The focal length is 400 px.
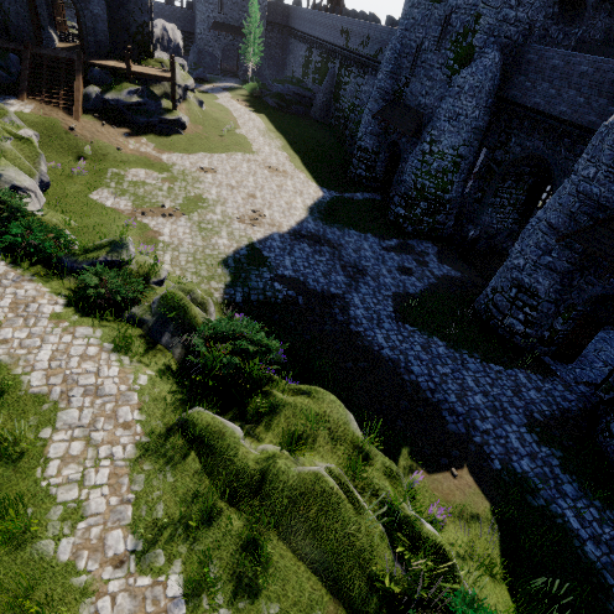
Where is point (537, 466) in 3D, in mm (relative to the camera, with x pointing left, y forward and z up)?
(-7646, 12564, -5286)

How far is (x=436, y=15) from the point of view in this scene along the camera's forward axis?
25.5 m

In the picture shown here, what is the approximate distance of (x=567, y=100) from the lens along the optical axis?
20.0 m

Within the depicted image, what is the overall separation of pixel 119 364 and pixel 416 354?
438 inches

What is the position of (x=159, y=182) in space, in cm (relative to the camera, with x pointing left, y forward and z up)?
(889, 2475, 739)

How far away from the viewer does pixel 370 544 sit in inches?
273

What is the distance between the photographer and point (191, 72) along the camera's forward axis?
176ft

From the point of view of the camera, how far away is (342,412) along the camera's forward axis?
30.5ft

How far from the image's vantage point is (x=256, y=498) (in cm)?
746

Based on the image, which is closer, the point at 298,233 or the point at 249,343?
the point at 249,343

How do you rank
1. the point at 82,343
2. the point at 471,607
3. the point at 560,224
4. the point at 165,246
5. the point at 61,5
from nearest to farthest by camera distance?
1. the point at 471,607
2. the point at 82,343
3. the point at 560,224
4. the point at 165,246
5. the point at 61,5

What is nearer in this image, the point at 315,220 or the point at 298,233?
the point at 298,233

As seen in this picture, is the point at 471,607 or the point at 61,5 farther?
the point at 61,5

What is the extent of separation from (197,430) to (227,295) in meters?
9.05

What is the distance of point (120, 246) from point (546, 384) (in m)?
17.3

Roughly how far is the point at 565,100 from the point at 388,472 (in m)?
21.1

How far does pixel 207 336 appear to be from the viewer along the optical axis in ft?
37.6

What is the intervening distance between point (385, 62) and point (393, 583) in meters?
33.0

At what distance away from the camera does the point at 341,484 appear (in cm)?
765

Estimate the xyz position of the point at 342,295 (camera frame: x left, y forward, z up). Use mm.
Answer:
(-1690, 18828, 494)

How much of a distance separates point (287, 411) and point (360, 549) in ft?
11.6

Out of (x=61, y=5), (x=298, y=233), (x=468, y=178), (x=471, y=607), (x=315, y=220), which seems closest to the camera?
(x=471, y=607)

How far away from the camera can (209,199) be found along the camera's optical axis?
2410 cm
